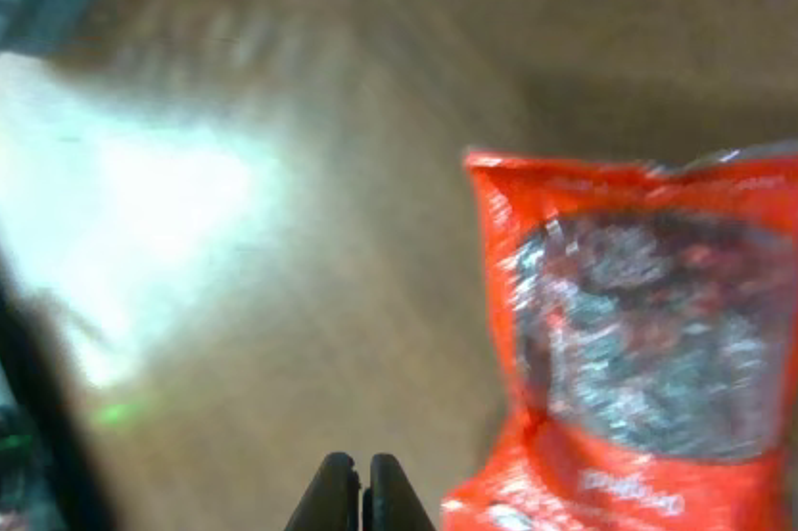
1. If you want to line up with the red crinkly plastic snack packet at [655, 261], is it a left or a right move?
right
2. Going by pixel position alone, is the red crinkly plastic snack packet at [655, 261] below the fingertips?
no
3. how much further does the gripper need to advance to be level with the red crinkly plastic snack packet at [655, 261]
9.6 cm
